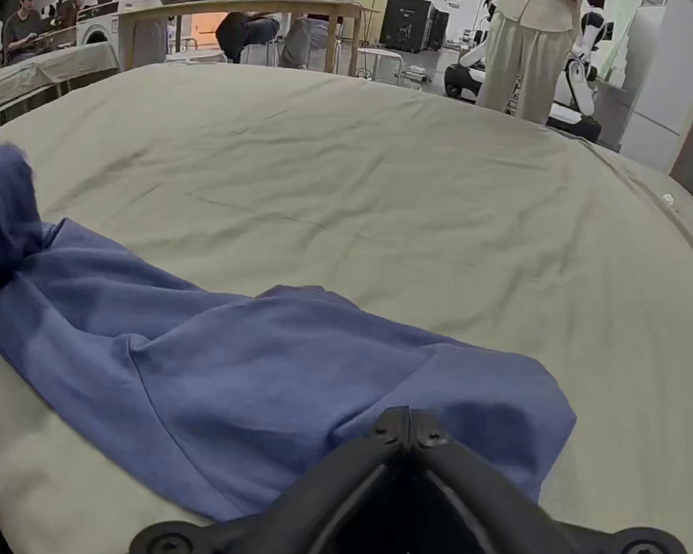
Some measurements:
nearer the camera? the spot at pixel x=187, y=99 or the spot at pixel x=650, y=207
spot at pixel x=650, y=207
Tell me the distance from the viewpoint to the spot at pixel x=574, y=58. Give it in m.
1.92
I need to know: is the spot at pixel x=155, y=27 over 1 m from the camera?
yep
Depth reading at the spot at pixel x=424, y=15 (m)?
5.57
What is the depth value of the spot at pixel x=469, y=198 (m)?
0.39
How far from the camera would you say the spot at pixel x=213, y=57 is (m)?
1.44
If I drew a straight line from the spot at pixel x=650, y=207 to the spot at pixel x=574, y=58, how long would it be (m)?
2.46
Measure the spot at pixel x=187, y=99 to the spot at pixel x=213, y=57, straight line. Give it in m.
1.13
